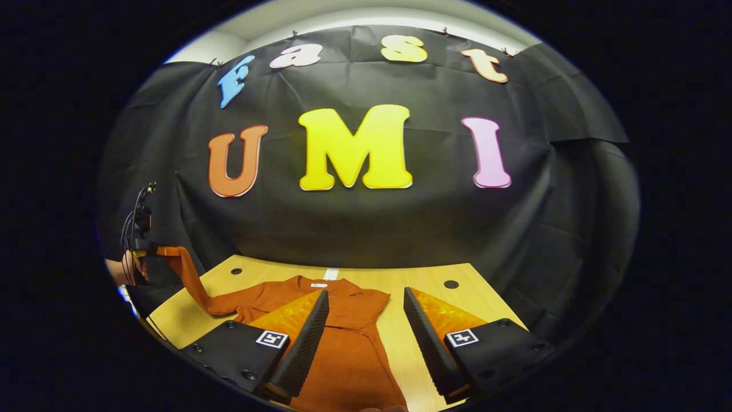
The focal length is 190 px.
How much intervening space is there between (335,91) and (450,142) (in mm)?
437

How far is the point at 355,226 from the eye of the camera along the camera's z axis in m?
0.591

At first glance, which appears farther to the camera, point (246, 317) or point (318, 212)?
point (318, 212)

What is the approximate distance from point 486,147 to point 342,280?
73.6 cm

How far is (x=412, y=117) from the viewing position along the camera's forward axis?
512mm

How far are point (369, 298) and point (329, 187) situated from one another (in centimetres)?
39.5

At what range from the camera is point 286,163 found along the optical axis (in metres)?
0.545

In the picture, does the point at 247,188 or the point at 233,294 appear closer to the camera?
the point at 233,294

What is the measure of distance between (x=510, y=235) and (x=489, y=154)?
1.303ft

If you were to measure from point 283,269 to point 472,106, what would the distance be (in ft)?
3.360

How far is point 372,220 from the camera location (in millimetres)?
581

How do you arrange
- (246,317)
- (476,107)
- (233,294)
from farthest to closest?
(476,107) → (233,294) → (246,317)

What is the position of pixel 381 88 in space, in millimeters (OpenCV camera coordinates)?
(52, -476, 499)

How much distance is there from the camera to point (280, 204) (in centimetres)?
57.4

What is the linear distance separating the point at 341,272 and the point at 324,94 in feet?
2.409

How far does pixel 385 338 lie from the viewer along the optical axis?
330 mm

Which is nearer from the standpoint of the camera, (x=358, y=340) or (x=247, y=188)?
(x=358, y=340)

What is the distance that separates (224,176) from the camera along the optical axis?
55.2cm

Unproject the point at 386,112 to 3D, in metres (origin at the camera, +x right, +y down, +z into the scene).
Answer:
(0.063, -0.357, 0.507)

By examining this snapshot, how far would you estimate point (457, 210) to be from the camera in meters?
0.570

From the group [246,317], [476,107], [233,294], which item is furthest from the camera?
[476,107]

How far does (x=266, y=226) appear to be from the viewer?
0.603 meters

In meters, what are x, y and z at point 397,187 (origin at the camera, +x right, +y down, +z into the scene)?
(0.093, -0.081, 0.545)
